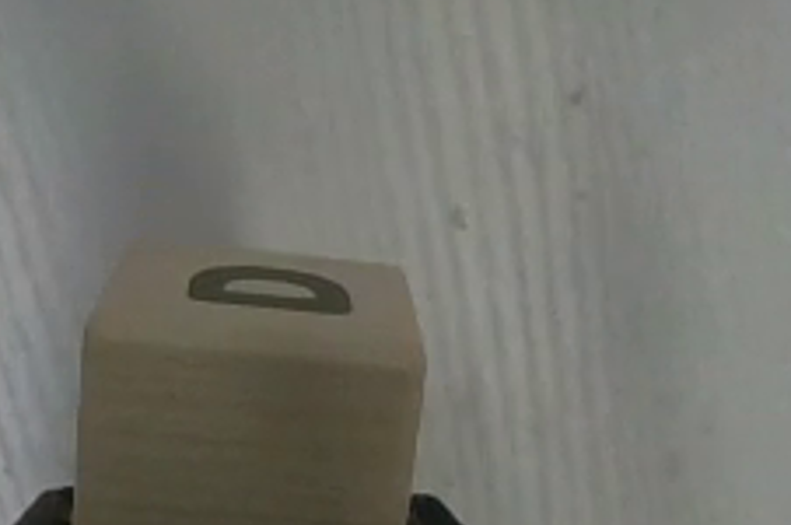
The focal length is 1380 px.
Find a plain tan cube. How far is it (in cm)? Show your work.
Location: (250, 379)
Edges: (79, 427), (410, 462)
Size in pixels = √((410 − 79)² + (462 − 427)²) = 333 px
True size ≈ 3.0 cm
Depth = focal length × true size / size in pixels = 1380 × 3.0 / 333 = 12.4 cm
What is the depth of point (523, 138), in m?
0.192
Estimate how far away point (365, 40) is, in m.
0.188
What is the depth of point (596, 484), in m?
0.203
